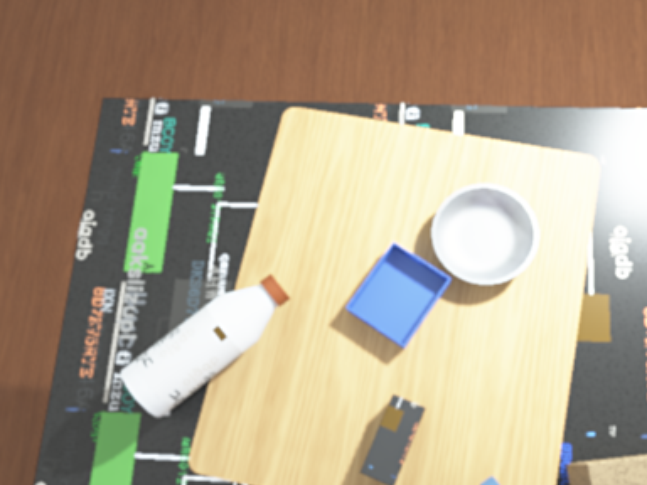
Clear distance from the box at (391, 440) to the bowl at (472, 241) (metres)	0.123
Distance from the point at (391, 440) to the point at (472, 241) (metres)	0.204
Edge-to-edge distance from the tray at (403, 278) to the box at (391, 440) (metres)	0.044
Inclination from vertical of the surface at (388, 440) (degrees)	90
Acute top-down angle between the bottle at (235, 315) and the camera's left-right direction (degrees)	37
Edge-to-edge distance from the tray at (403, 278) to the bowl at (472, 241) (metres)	0.005
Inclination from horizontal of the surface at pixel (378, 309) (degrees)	0
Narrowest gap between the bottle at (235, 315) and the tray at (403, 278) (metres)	0.051
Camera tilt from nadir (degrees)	20
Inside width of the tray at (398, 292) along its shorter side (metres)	0.062
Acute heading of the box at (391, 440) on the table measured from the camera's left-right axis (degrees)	65
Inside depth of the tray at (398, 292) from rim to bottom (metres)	0.014
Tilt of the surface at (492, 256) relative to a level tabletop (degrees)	2
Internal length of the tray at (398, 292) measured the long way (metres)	0.075
